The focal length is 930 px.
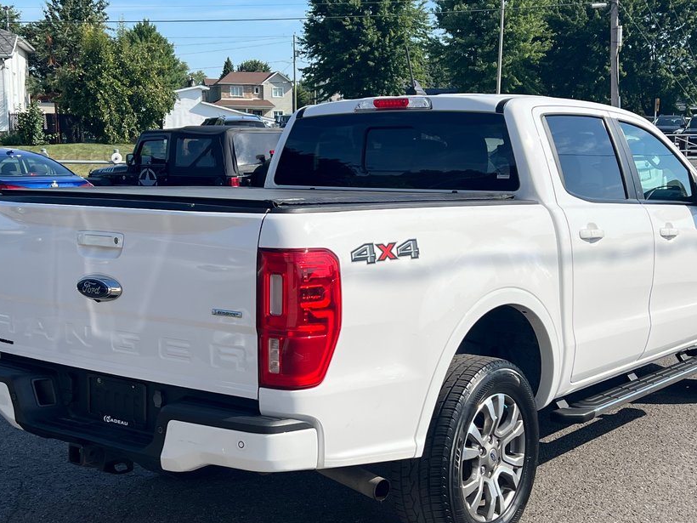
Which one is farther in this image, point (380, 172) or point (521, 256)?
point (380, 172)

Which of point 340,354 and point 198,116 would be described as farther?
point 198,116

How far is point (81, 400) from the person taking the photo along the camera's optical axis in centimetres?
398

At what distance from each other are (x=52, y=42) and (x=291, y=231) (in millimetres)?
74513

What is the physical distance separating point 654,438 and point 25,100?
176 feet

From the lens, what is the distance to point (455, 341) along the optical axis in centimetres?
380

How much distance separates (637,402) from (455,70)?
58214 mm

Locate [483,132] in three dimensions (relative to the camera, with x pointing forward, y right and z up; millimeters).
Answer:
(4831, 697, 668)

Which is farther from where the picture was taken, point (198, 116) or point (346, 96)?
point (198, 116)

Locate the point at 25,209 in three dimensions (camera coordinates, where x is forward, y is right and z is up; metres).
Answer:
(4.03, -1.38, 0.22)

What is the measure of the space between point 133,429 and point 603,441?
3.04 m

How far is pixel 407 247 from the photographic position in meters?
3.57

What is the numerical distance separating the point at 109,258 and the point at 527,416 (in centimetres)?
197

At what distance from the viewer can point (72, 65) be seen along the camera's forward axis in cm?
5519

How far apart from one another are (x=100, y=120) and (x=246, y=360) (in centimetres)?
4608

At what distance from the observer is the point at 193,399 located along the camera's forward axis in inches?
139

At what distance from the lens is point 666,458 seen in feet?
17.3

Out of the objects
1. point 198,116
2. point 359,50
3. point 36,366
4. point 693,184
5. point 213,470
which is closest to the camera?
point 36,366

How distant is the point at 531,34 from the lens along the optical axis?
2428 inches

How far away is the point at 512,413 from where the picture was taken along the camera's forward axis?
4.18 metres

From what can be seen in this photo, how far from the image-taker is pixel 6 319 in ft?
13.7

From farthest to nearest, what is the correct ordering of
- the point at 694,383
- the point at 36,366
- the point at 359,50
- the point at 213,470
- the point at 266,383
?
the point at 359,50, the point at 694,383, the point at 213,470, the point at 36,366, the point at 266,383

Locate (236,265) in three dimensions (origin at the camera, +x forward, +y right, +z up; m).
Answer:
(3.31, -0.39, -0.02)
